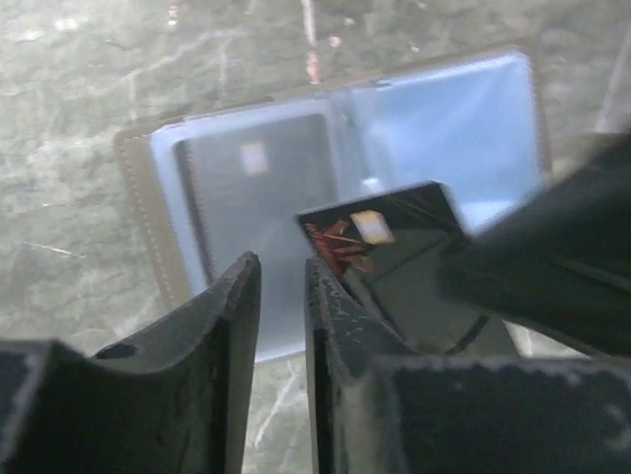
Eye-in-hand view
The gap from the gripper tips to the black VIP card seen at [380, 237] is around 3.1cm.
